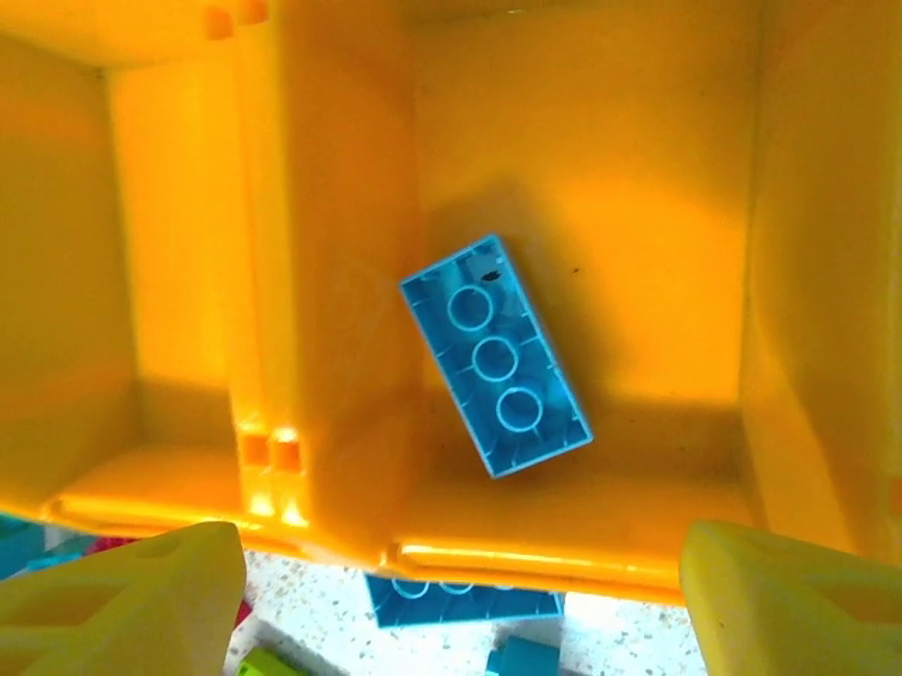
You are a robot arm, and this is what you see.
Input: How far would the fingers have to move in a straight line to touch the blue brick seen at x=493, y=355?
Options: 0.074 m | 0.147 m | 0.019 m | 0.037 m
Output: 0.074 m
